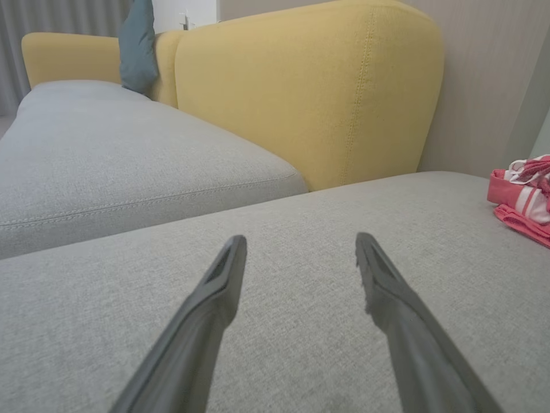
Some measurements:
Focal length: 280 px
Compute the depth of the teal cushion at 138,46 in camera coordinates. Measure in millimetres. 1472
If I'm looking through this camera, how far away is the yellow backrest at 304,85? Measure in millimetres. 612
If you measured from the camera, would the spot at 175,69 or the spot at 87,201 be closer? spot at 87,201
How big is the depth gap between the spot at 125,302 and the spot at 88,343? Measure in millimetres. 30
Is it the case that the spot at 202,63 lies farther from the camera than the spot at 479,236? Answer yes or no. Yes
